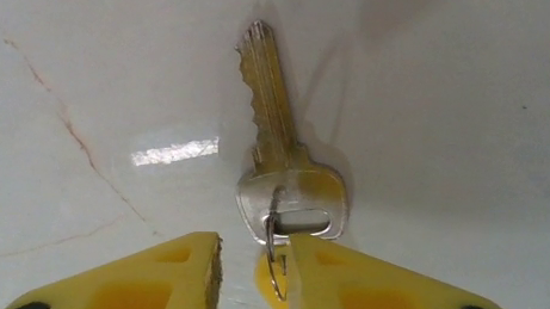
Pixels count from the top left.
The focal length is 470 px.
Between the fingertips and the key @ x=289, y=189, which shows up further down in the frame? the fingertips
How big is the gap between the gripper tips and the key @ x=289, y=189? 1.8 centimetres
